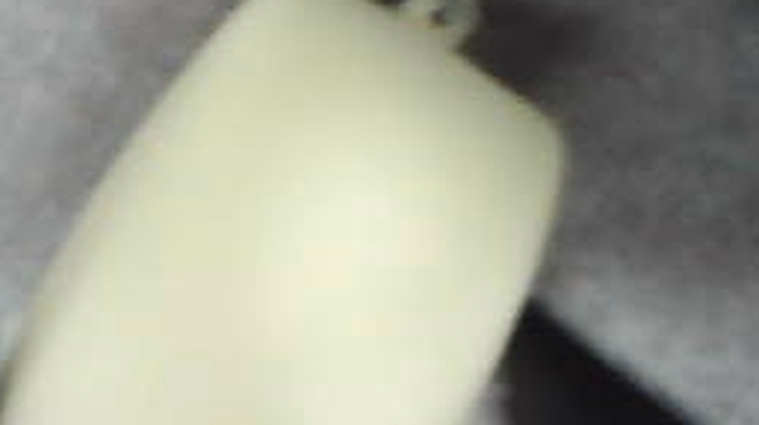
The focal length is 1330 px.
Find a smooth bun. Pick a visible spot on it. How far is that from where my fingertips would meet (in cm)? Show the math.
Where the fingertips would meet: pixel (244, 345), depth ≈ 12.3 cm
Smooth bun: pixel (284, 311), depth ≈ 10.4 cm
Forward = object depth − fingertip depth = 10.4 − 12.3 = -1.9 cm
Right of the fingertips ≈ 0.3 cm
Down from the fingertips ≈ -0.7 cm
Straight-line distance = √(forward² + right² + down²) = √((-1.9)² + 0.3² + (-0.7)²) = 2.0 cm
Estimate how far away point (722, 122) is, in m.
0.127
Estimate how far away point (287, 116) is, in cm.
10.7
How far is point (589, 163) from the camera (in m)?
0.130
